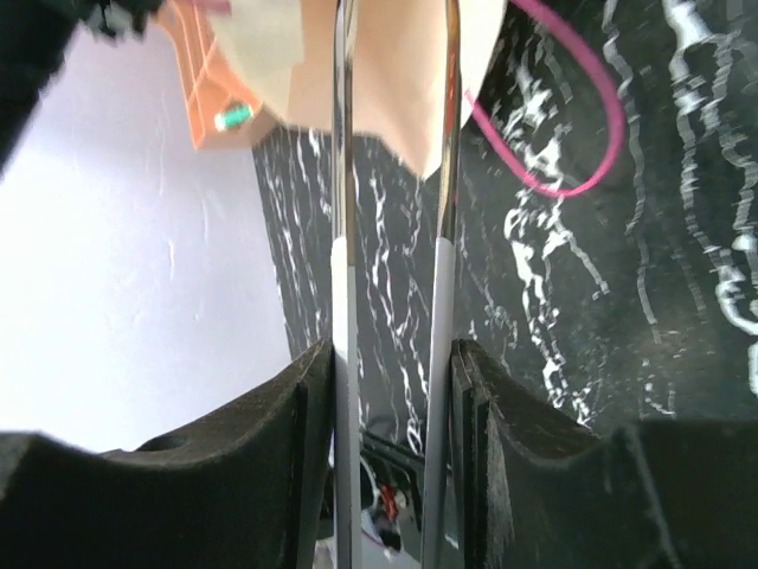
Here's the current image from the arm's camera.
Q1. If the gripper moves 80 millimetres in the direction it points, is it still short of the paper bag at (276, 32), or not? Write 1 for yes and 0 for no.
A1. 1

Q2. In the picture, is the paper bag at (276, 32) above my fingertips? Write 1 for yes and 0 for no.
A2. 1

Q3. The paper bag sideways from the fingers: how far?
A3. 66 millimetres to the left

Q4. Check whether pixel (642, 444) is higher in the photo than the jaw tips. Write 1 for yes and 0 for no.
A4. 0

